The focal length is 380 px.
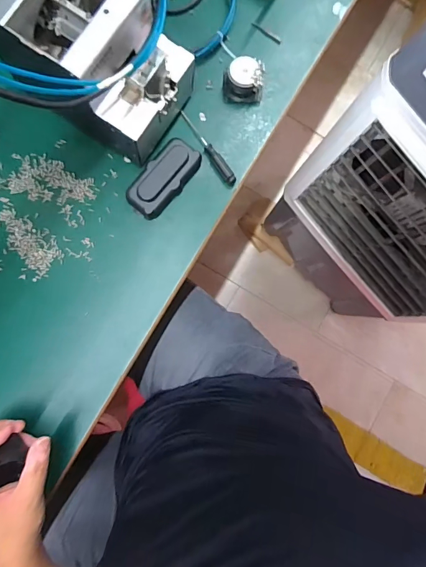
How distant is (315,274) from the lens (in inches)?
46.80

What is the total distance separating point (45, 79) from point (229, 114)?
10.08 inches

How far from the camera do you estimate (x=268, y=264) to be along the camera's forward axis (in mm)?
1239

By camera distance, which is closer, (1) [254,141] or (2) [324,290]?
(1) [254,141]

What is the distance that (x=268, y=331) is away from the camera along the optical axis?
1258 millimetres

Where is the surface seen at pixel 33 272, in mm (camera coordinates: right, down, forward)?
(-224, -14, 479)

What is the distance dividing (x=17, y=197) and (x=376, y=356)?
1133mm

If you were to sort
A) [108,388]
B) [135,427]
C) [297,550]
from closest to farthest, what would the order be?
[297,550]
[108,388]
[135,427]

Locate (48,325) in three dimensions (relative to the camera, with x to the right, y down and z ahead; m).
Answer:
(-0.206, 0.052, 0.480)

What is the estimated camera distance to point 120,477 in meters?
0.560

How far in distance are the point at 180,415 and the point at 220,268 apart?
72.9cm

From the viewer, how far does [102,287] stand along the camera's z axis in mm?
496

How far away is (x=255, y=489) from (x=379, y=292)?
2.023 feet

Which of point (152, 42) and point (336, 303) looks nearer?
point (152, 42)

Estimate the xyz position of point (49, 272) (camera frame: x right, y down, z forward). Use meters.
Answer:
(-0.207, -0.013, 0.484)

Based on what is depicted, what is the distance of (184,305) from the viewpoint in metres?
0.592

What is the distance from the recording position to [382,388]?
1.233 metres

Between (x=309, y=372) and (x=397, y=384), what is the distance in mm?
276

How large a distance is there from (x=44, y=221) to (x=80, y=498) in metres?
0.415

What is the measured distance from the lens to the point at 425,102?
0.445m

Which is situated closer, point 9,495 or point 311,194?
point 9,495

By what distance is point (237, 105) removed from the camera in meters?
0.527

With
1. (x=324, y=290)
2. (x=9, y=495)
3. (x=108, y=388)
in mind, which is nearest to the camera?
(x=9, y=495)
